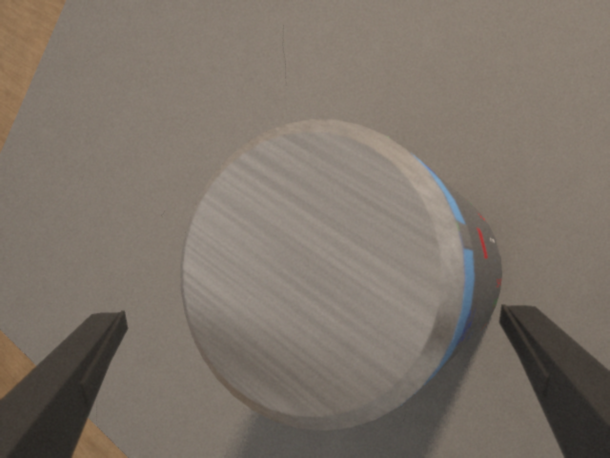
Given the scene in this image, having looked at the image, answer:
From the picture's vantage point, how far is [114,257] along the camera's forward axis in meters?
0.292

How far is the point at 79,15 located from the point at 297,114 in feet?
0.527

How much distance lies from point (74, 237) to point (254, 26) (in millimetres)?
154

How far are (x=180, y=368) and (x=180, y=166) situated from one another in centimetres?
10.3

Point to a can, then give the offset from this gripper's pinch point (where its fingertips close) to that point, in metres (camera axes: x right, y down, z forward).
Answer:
(333,274), offset (0.004, -0.012, -0.013)

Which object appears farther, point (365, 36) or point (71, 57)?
point (71, 57)

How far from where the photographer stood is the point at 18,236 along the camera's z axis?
1.065ft

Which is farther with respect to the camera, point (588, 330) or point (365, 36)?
point (365, 36)

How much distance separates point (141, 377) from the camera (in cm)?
27.9

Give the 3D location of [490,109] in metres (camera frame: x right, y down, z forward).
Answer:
(0.075, -0.048, 0.216)

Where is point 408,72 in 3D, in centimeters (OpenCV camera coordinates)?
(4.5, -6.8, 23.1)

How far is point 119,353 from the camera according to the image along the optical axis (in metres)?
0.287

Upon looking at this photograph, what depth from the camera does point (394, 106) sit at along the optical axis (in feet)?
0.764

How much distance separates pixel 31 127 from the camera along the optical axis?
0.326m

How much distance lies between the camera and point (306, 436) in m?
0.240

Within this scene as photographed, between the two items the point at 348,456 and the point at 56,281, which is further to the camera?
the point at 56,281

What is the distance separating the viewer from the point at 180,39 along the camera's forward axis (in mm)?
284

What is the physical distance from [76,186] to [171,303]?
0.094 metres
